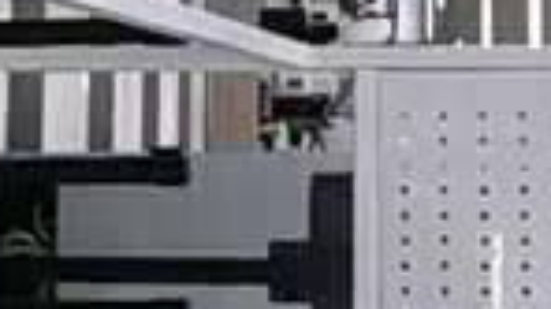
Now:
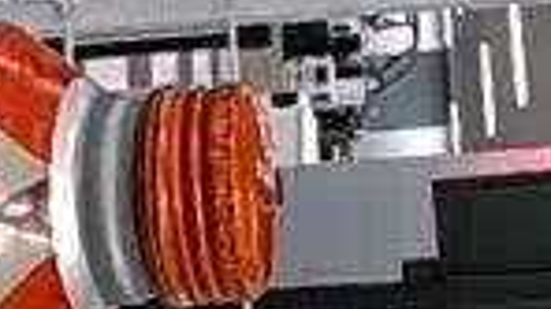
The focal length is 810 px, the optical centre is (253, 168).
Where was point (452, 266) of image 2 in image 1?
[312, 247]
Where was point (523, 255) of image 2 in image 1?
hidden
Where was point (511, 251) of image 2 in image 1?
hidden
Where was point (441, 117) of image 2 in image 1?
hidden
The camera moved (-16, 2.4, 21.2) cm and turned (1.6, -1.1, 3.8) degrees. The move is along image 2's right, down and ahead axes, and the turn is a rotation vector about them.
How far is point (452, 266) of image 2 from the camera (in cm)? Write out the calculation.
Match in image 1: (312, 247)
Lens distortion: small
With the camera's turn undone = (312, 247) rotated by (-1.6, 1.1, -3.8) degrees = (334, 265)
Parallax in x = 334 - 452 = -118 px
Pixels from centre = 334 - 253 = 81 px
Depth = (focal length * move right - pixels from centre * move ahead) / parallax = (810 * (-16) - 81 * 21.2) / (-118) = (-12960 - 1717.2) / (-118) = -14677.2 / (-118) = 124.4 cm
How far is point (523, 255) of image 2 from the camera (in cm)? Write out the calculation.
Match in image 1: hidden, so can't triangulate
Depth by eye: about 123.8 cm
